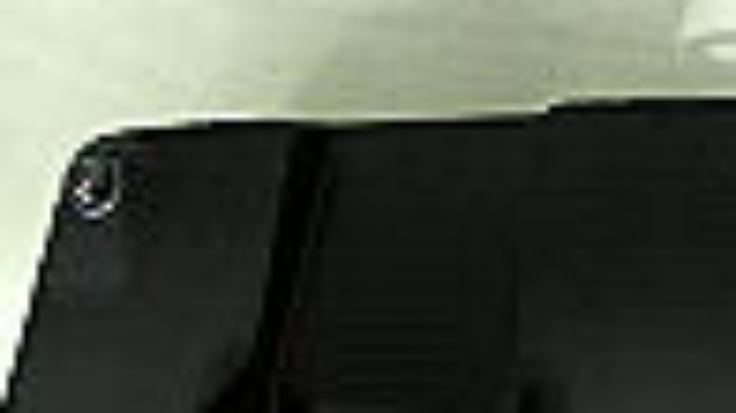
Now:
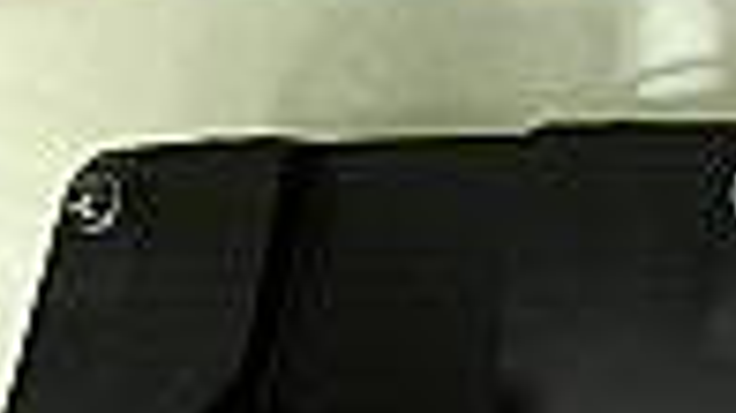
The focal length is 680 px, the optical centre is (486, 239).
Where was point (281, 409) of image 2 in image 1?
[293, 395]
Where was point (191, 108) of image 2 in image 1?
[189, 92]
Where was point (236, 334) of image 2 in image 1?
[246, 319]
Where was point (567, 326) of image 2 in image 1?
[587, 309]
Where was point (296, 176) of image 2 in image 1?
[305, 159]
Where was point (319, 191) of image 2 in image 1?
[328, 174]
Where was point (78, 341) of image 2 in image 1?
[83, 328]
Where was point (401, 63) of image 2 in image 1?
[405, 44]
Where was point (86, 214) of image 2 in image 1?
[86, 198]
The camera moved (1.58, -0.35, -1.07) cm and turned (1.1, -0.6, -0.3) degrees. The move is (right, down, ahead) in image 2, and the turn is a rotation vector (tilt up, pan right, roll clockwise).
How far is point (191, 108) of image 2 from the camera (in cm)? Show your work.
In image 1: (189, 92)
Lens distortion: small
With the camera's turn undone = (189, 92) rotated by (-1.1, 0.6, 0.3) degrees = (199, 105)
Disparity in x = 199 − 191 = 8 px, too small to triangulate
Depth ≈ 92.6 cm
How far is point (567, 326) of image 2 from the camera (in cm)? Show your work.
In image 1: (587, 309)
Lens distortion: small
With the camera's turn undone = (587, 309) rotated by (-1.1, 0.6, 0.3) degrees = (594, 323)
Disparity in x = 594 − 567 = 27 px
Pixels from centre = 594 − 486 = 108 px
Depth = (focal length × move right − pixels from centre × move ahead) ÷ disparity = (680 × 1.58 − 108 × (-1.07)) ÷ 27 = (1074.4 − (-115.56)) ÷ 27 = 1189.96 ÷ 27 = 44.1 cm
